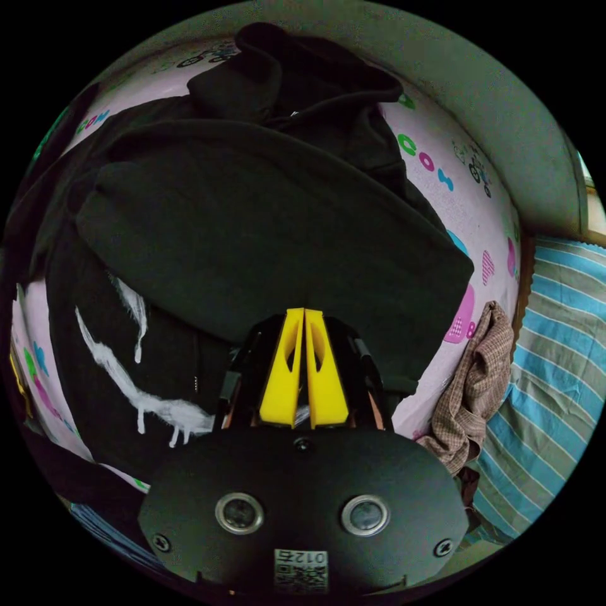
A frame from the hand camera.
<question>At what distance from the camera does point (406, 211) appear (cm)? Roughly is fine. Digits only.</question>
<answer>15</answer>
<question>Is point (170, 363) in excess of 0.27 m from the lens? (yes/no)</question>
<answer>no</answer>
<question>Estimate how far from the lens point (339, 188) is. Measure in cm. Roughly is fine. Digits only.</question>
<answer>14</answer>
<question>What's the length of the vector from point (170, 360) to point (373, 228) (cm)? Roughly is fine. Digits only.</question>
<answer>24</answer>
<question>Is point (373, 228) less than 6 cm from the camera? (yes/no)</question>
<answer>no</answer>
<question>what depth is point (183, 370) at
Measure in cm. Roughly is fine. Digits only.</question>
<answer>15</answer>
